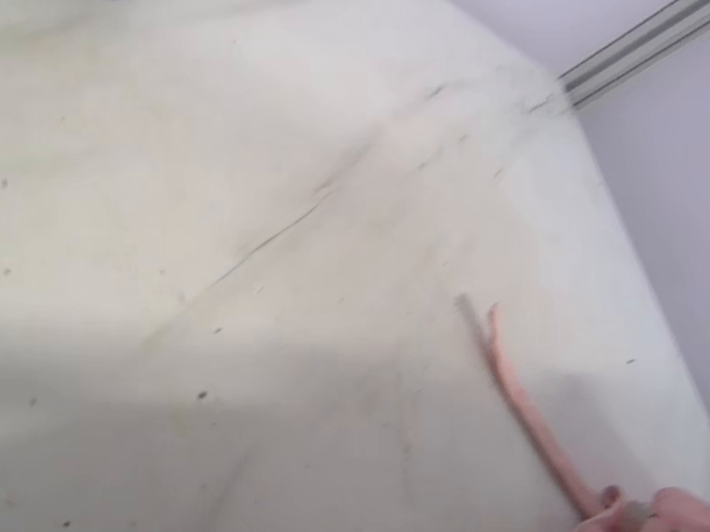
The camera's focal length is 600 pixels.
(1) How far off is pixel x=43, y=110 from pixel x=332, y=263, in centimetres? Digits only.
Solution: 14.2
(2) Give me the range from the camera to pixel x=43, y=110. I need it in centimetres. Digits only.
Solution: 18.8
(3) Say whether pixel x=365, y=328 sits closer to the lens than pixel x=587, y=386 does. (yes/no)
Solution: Yes.
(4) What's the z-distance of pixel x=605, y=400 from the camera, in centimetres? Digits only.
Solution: 46.9
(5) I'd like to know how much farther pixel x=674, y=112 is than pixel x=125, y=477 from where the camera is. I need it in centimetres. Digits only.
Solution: 61.3
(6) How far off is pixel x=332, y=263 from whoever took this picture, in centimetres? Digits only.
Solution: 28.5
